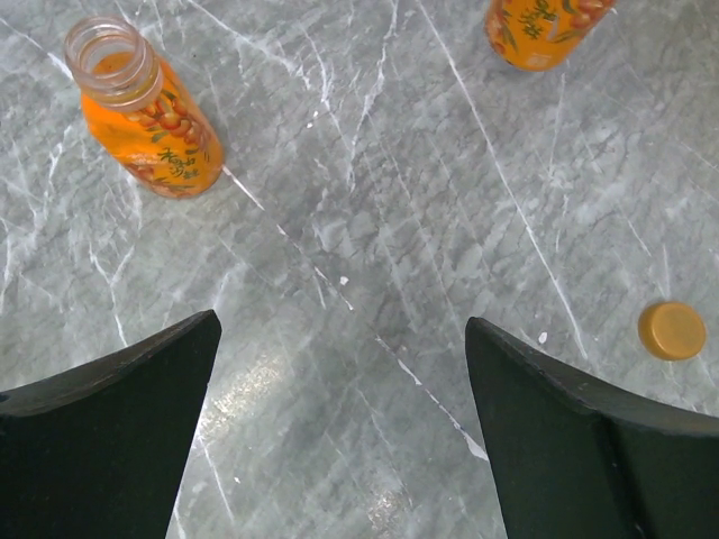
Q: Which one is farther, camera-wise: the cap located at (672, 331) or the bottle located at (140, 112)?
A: the cap
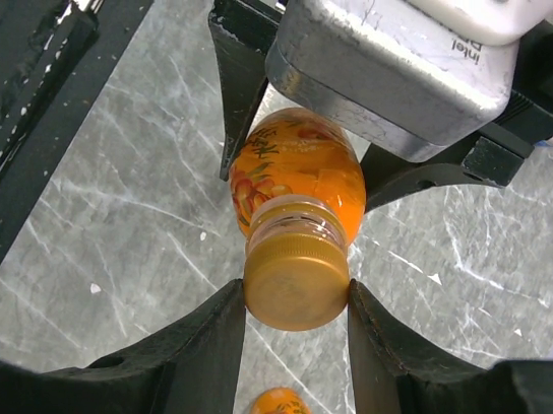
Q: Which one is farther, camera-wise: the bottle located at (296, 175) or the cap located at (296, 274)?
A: the bottle
